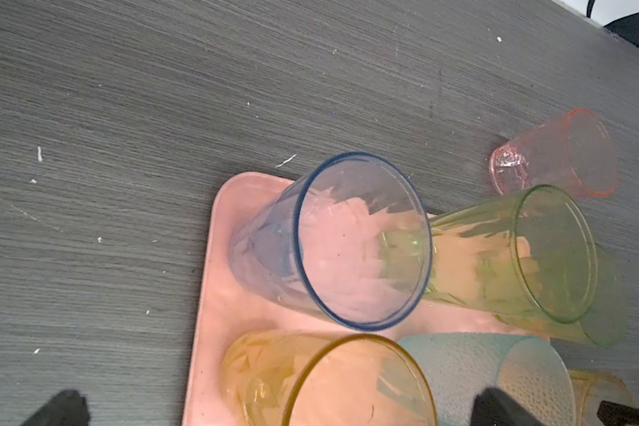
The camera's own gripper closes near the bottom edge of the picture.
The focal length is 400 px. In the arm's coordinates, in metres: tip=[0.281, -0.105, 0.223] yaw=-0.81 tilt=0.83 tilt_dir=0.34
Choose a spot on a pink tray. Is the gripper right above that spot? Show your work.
Pink tray: at (235, 311)
Where the gripper would land: (147, 342)
Error right in the image ≈ 0.063 m
Error up in the image ≈ 0.019 m
Image right, in the arm's axes = (cos(yaw), sin(yaw)) = (cos(-0.81), sin(-0.81)) = (0.689, -0.724)
Image up, in the arm's axes = (-sin(yaw), cos(yaw)) = (0.724, 0.689)
Move = error right × image right + error up × image up = 0.063 × (0.689, -0.724) + 0.019 × (0.724, 0.689) = (0.057, -0.033) m
Goal = tip + move = (0.281, -0.105) + (0.057, -0.033) = (0.338, -0.138) m
Length of the move = √(0.057² + (-0.033)²) = 0.066 m
Lined up (within 0.02 m)? 0.066 ≥ 0.02, so no
